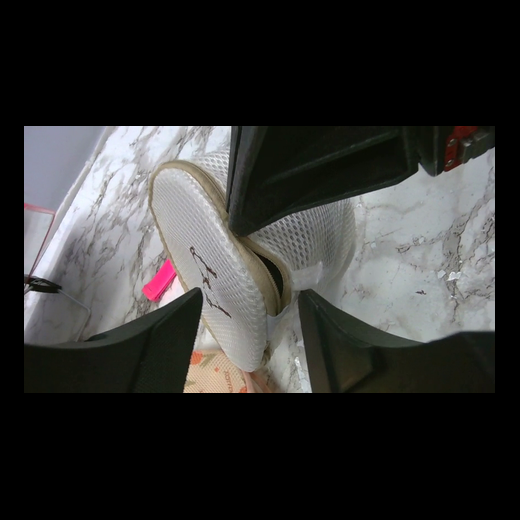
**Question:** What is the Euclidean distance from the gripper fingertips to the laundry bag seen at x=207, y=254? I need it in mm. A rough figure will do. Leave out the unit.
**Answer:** 35

